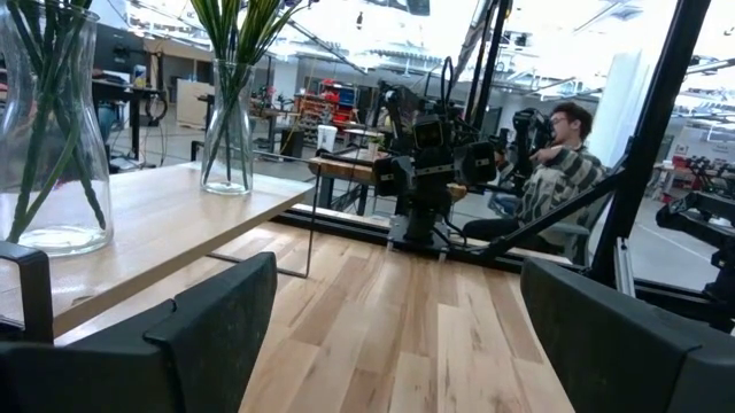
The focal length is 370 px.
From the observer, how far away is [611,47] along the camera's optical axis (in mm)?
4161

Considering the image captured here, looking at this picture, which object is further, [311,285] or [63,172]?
[311,285]

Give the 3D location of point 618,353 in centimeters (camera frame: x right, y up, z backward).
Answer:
(4.8, -2.8, -7.1)

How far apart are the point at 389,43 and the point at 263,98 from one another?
163.5 cm

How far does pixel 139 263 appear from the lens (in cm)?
23.6

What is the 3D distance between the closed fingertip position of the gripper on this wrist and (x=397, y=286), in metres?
0.514

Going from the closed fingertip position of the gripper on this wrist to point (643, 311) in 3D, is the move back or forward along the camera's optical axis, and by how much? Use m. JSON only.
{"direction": "back", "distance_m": 0.037}

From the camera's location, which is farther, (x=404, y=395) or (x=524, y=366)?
(x=524, y=366)

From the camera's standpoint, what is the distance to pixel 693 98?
386.7cm

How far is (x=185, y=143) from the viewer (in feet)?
14.849

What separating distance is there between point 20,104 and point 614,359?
289 millimetres

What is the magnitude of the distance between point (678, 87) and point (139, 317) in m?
0.822

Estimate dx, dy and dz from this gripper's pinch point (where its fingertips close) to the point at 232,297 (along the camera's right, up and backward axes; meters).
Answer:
(-0.039, 0.001, 0.032)

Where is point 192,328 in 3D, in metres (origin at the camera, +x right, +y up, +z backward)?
(-0.031, -0.021, -0.064)

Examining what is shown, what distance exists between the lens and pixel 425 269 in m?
0.703

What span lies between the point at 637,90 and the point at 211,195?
468.7cm

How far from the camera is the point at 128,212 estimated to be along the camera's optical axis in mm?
316

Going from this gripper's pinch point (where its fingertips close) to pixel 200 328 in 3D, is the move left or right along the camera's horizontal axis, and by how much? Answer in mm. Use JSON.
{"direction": "left", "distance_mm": 40}

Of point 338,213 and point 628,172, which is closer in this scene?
point 628,172

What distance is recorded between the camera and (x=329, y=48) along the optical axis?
432.0 centimetres

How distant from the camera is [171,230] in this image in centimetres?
29.7

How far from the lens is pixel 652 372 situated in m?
0.064

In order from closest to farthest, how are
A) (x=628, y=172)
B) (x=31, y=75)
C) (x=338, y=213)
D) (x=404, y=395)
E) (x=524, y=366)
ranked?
(x=31, y=75) < (x=404, y=395) < (x=524, y=366) < (x=628, y=172) < (x=338, y=213)

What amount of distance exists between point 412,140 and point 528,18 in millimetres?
4549

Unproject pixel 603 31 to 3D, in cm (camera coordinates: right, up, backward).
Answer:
(263.2, 200.9, -414.9)

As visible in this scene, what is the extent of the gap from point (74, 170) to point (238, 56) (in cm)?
23.1

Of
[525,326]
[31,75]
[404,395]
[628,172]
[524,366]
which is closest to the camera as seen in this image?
[31,75]
